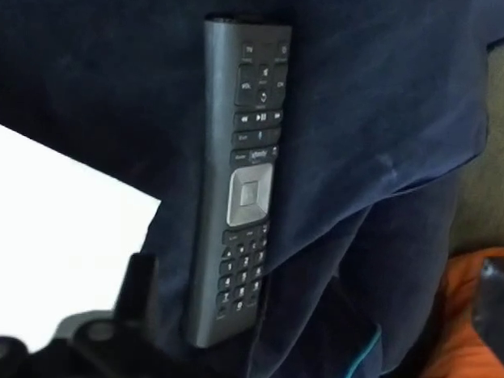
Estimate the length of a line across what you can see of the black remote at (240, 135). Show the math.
Physical span: about 18.0 cm
Edge pixels: (228, 337), (248, 21)
Apparent span = sqrt((248 - 228)^2 + (337 - 21)^2) = 317 px
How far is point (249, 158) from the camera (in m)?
0.317
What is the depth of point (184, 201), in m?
0.327
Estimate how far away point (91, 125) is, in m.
0.310
